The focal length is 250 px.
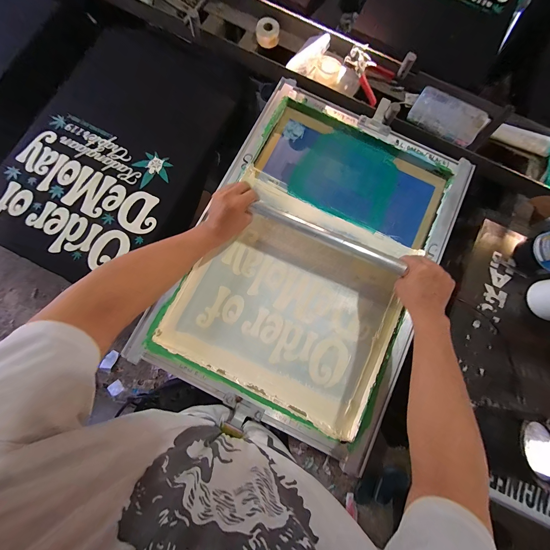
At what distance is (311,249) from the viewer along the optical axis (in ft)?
1.912

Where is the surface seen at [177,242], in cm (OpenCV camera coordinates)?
(-16.1, -5.4, 41.1)

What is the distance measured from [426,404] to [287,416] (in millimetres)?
259

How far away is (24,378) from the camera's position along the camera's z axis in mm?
213

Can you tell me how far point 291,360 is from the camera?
0.538 meters

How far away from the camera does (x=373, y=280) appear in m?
0.565

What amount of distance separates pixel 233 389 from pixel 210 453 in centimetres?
15.9

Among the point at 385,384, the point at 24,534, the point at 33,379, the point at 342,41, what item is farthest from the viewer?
the point at 342,41

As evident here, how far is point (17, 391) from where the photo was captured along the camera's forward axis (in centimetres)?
20.4

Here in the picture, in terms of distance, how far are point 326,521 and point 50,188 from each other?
825mm

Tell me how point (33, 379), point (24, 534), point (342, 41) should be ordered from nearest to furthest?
1. point (24, 534)
2. point (33, 379)
3. point (342, 41)

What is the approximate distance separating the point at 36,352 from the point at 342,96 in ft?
2.630

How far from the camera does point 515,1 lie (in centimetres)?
77.1

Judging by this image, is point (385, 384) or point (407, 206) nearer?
point (385, 384)

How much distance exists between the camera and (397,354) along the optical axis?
526mm

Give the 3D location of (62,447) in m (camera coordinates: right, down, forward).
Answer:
(-0.181, 0.147, 0.212)

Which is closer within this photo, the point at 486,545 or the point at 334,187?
the point at 486,545

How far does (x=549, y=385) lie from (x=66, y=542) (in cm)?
83.3

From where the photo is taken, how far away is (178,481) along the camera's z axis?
26.8 centimetres

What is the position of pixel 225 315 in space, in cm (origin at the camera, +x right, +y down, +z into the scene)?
(-10.9, 8.9, 54.9)

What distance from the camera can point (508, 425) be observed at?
1.460ft

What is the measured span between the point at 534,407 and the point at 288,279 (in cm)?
57.8

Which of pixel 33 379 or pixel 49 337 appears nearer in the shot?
pixel 33 379
